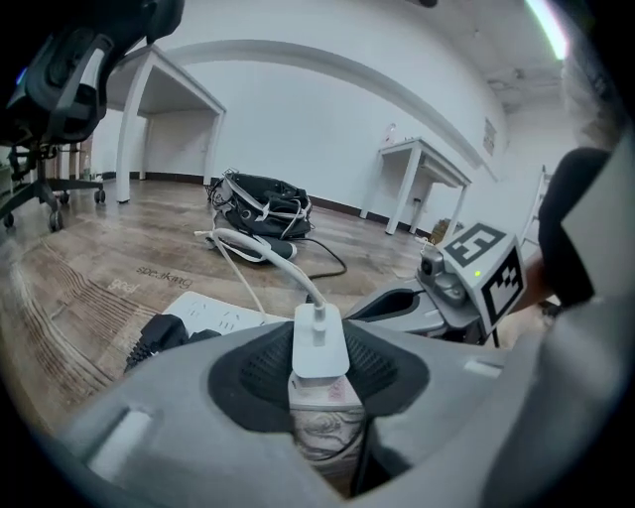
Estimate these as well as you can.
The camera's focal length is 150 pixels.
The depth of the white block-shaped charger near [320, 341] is 84 mm.
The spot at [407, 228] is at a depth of 1771 mm.
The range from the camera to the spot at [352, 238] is 706 mm.
